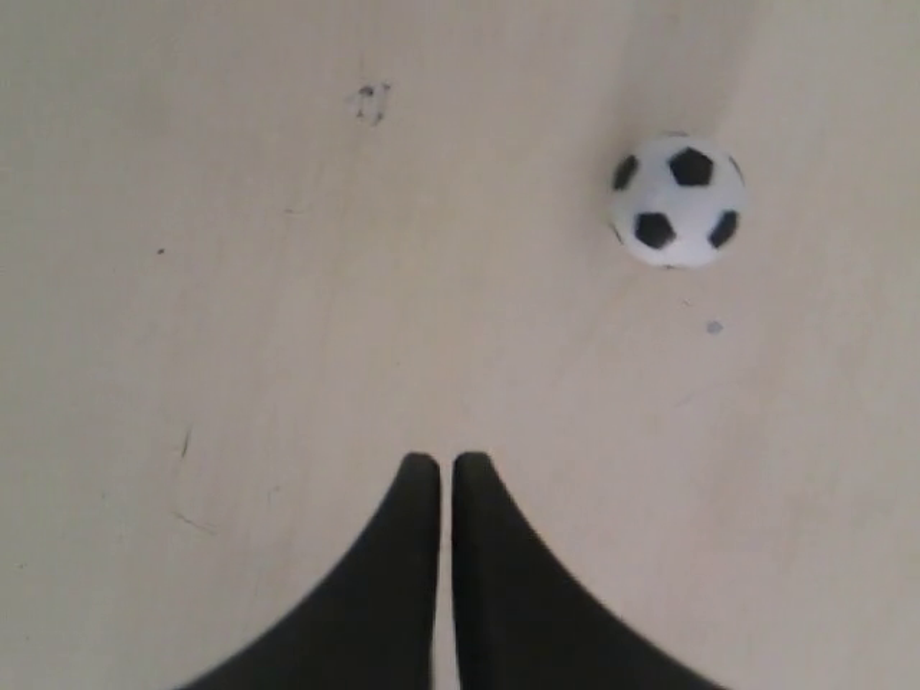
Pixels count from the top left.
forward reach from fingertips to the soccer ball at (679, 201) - 7 centimetres
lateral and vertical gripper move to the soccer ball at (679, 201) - right: 6 centimetres; up: 4 centimetres
